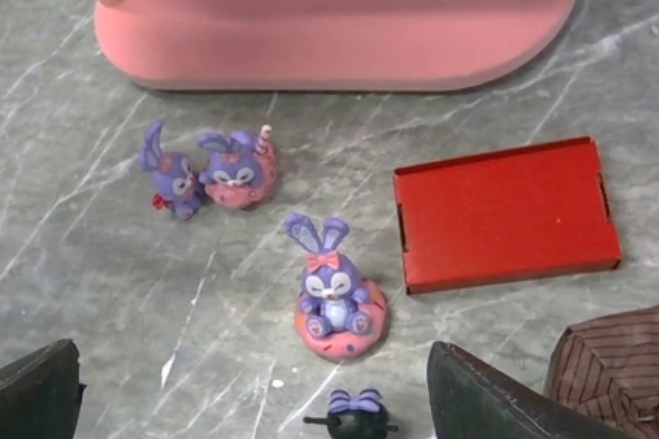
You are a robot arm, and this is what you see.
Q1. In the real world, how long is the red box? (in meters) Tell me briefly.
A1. I make the red box about 0.126 meters.

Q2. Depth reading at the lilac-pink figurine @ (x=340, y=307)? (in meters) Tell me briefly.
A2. 0.399 meters, roughly.

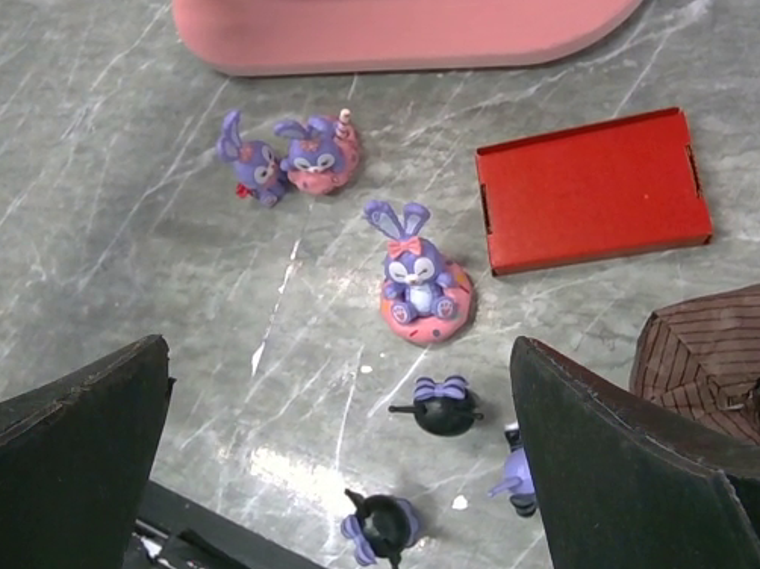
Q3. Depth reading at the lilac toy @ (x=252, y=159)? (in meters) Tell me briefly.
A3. 0.430 meters, roughly.

